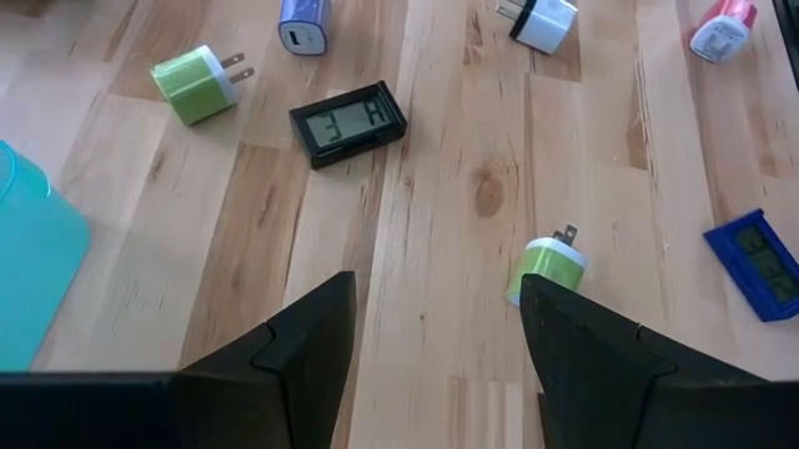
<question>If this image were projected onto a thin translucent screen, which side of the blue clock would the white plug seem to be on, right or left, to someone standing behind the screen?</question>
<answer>right</answer>
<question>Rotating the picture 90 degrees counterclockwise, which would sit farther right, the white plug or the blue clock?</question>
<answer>the blue clock</answer>
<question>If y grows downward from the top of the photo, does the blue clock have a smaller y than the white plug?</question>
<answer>no</answer>
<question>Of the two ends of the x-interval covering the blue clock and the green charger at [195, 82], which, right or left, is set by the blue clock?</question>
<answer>right</answer>
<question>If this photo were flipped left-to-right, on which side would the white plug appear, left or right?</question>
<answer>left</answer>
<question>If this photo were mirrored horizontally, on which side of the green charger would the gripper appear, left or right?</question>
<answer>left</answer>
